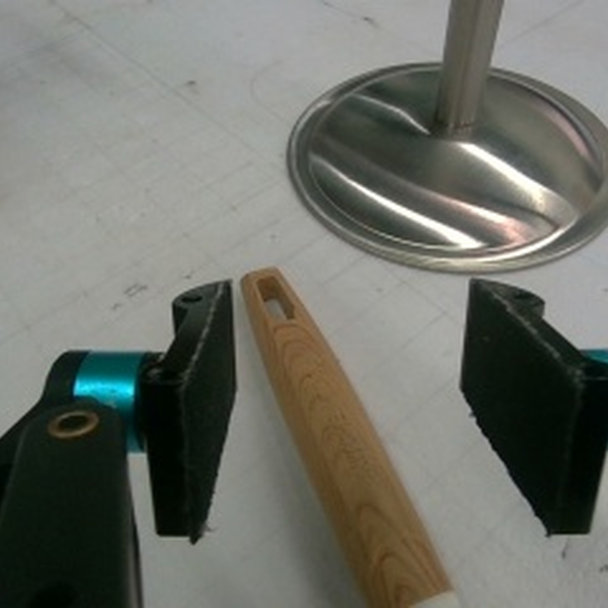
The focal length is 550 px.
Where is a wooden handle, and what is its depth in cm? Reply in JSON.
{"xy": [381, 533], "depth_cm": 13.0}
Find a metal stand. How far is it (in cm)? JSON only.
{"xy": [459, 168], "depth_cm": 22.8}
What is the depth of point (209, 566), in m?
0.150
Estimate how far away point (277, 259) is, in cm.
21.8
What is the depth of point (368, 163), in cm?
23.9
